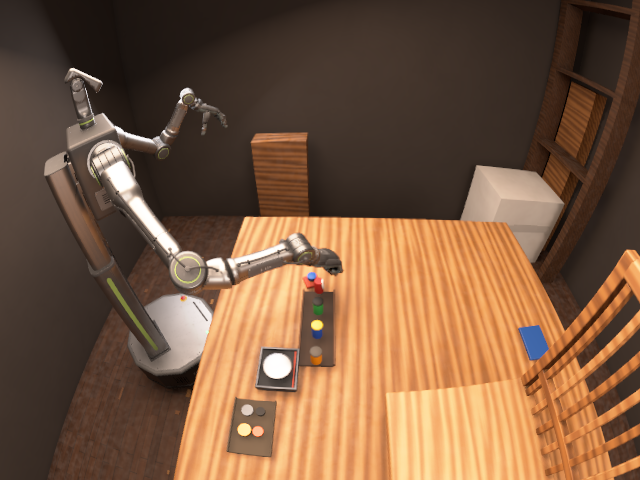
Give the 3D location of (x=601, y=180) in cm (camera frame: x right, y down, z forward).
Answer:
(193.5, -40.9, 151.1)

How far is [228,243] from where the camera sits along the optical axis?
2599mm

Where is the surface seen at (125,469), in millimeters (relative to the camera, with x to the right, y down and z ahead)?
(-1079, 1274, 1168)

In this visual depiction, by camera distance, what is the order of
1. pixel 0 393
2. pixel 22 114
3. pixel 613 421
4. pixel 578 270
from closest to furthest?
pixel 0 393
pixel 22 114
pixel 613 421
pixel 578 270

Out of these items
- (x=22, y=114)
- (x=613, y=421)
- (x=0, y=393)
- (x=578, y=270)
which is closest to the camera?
(x=0, y=393)

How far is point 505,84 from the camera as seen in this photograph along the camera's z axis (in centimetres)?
195.0

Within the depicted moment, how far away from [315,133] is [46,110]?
1.93 m

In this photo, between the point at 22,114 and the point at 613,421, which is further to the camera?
the point at 613,421

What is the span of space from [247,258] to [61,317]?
1.63m

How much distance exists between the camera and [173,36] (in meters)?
1.80

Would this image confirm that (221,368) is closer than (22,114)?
Yes

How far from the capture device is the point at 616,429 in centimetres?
113.8

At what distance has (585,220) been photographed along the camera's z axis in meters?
1.74

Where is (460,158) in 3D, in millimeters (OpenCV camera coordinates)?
(1194, -693, 2419)

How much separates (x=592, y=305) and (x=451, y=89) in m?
2.03

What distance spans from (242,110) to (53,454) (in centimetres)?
279.1

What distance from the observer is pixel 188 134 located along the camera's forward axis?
7.697 feet

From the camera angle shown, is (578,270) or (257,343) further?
(578,270)

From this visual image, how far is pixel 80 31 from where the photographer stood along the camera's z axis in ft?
4.36

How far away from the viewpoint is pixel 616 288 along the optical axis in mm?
445

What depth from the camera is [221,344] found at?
1.02 metres

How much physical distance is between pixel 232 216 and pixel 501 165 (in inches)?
99.88

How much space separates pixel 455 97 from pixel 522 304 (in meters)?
1.68
